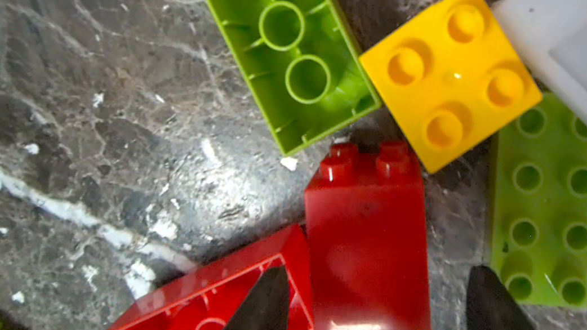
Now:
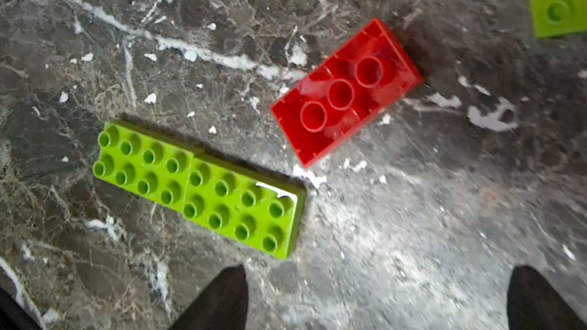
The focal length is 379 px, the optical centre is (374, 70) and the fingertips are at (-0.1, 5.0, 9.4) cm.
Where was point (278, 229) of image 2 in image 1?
out of view
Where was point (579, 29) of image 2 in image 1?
[541, 303]
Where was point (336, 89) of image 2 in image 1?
out of view
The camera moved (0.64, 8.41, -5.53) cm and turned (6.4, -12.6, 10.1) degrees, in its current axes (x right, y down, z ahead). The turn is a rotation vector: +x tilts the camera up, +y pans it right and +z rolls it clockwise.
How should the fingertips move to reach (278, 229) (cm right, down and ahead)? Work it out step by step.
In image 1: out of view, so can't triangulate
Depth ≈ 18.7 cm
Right of the camera ≈ -4.7 cm
Down from the camera ≈ 7.3 cm
Offset = (right, down, depth) - fingertips = (-4.7, 7.3, 18.7) - (-0.1, 5.0, 9.4) = (-4.6, 2.3, 9.3) cm
Would the fingertips close on that exact spot? no
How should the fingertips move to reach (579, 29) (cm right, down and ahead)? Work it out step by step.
In image 1: (541, 303)
Lens distortion: small
Corrected for the turn = (541, 303) rotated by (-6.4, 12.6, -10.1) degrees = (729, 359)
Parallax in y = 359 - 29 = 330 px
Pixels from centre = 359 - 70 = 289 px
Depth = (focal length × move down - pixels from centre × move ahead) / parallax = (379 × 8.41 - 289 × (-5.53)) / 330 = (3187.39 - (-1598.17)) / 330 = 4785.56 / 330 = 14.5 cm
Right of the camera = (x - centre x) × depth / focal length = (579 - 374) × 14.5 / 379 = 7.8 cm
Down from the camera = (y - centre y) × depth / focal length = (29 - 70) × 14.5 / 379 = -1.6 cm
Offset = (right, down, depth) - fingertips = (7.8, -1.6, 14.5) - (-0.1, 5.0, 9.4) = (7.9, -6.6, 5.1) cm
Would the fingertips close on that exact spot? no
